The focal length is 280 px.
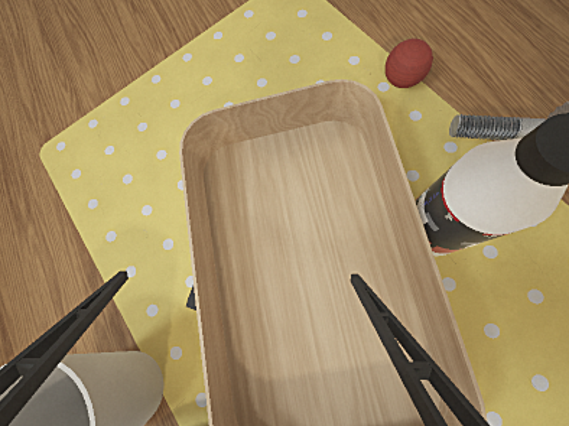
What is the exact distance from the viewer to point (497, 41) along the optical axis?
32.9cm

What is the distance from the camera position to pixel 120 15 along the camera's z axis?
38.6 cm

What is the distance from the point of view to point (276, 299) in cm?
25.7

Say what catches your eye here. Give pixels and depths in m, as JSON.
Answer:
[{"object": "bottle", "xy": [511, 182], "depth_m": 0.154}, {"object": "bolt", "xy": [517, 124], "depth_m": 0.262}, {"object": "ball", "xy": [409, 62], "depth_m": 0.283}, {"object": "bin", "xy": [295, 302], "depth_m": 0.256}]

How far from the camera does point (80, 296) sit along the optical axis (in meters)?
0.272

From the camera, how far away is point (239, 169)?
11.82 inches

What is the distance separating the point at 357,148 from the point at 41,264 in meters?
0.359

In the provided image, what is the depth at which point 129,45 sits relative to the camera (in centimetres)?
36.9

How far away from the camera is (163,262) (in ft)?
0.911

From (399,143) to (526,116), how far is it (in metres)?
0.121

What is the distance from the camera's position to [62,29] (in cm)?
38.7

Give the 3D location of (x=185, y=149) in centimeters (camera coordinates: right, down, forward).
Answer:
(-9.2, -5.7, 25.6)

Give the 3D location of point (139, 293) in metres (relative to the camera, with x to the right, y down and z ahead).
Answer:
(-0.147, 0.082, 0.269)

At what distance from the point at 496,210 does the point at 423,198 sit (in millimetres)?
63
